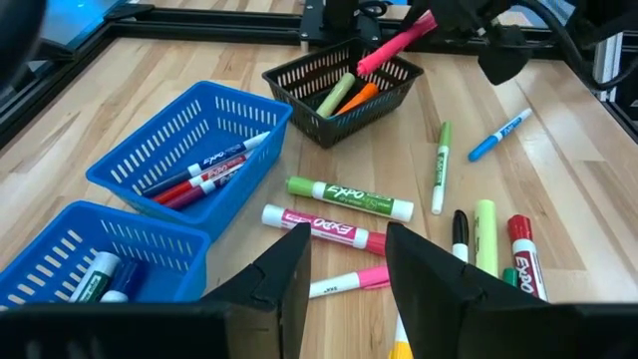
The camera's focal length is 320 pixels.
Is the green marker at pixel (364, 200) leftwards compared to the claw?

no

In which direction and by how much should the end effector translate sideways to align with the blue basket at pixel (217, 115)?

12.6 centimeters to the left

My hand camera: how far up or down to the blue basket at pixel (217, 115) from my aim?

0.3 centimeters up

Forward gap along the approach axis between gripper tips and the blue basket at pixel (217, 115)?

approximately 26.5 centimeters

remaining end effector advance to the green marker at pixel (364, 200)?

approximately 17.7 centimeters

